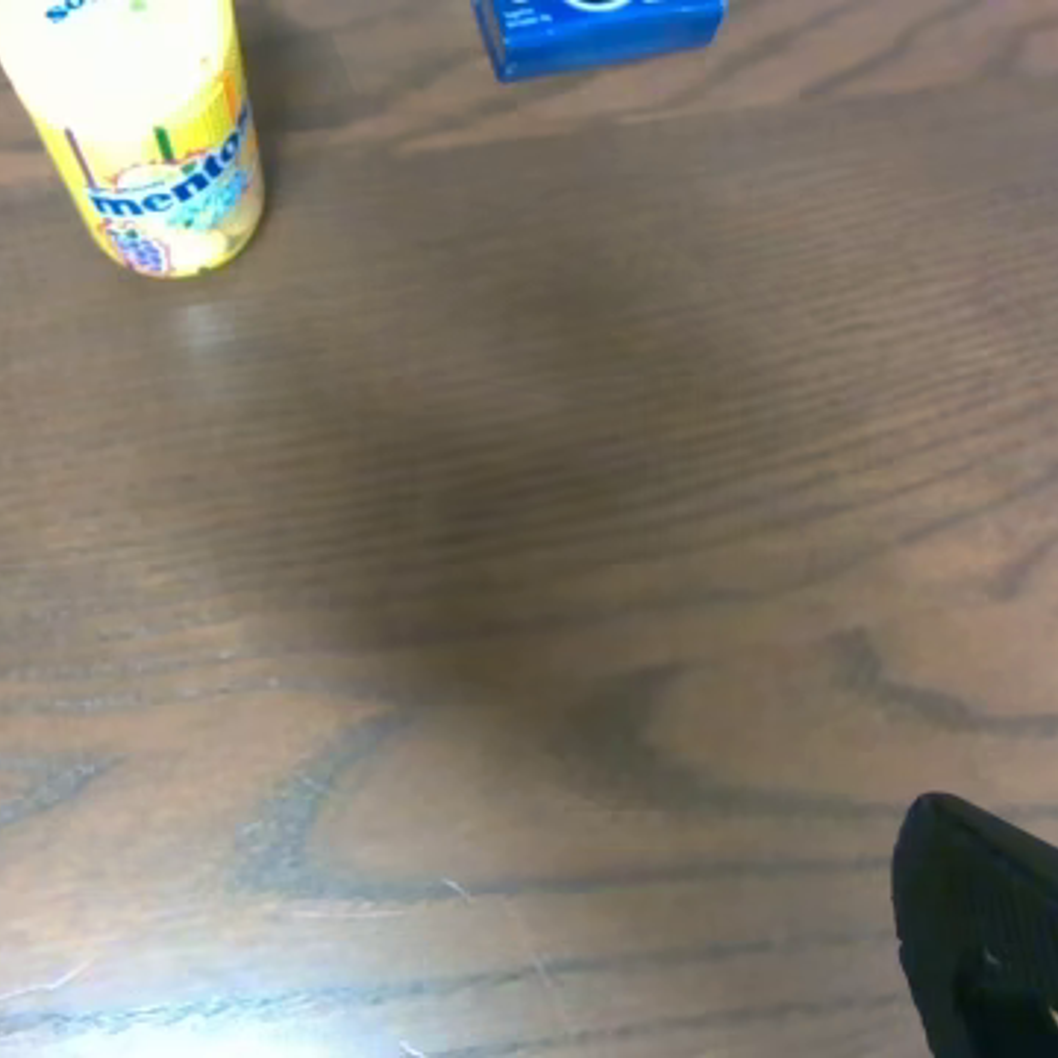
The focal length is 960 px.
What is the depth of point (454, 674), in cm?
26.7
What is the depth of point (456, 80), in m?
0.323
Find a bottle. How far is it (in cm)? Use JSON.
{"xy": [124, 74], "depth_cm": 21.8}
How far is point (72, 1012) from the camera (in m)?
0.240
